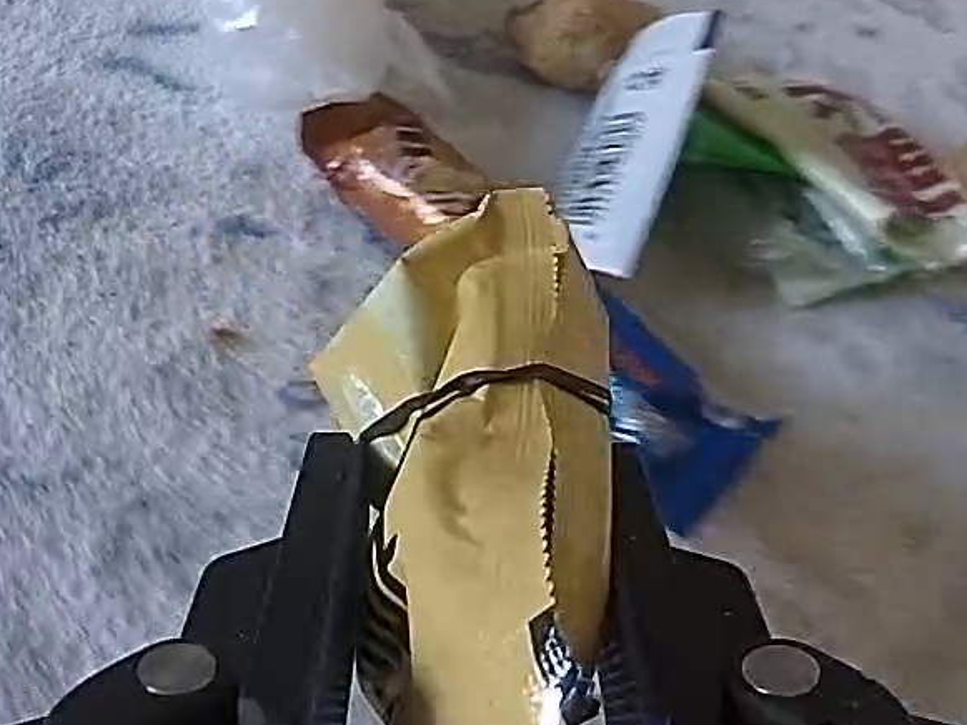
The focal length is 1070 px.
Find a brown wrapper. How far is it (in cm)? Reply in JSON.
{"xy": [395, 170], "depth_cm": 21.7}
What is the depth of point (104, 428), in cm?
17.4
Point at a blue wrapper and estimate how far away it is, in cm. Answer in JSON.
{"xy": [678, 418], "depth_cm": 18.9}
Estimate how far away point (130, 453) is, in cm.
17.2
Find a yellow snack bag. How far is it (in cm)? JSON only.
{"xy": [490, 512], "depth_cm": 9.6}
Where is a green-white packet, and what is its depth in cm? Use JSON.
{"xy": [846, 202], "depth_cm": 23.0}
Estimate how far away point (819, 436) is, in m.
0.202
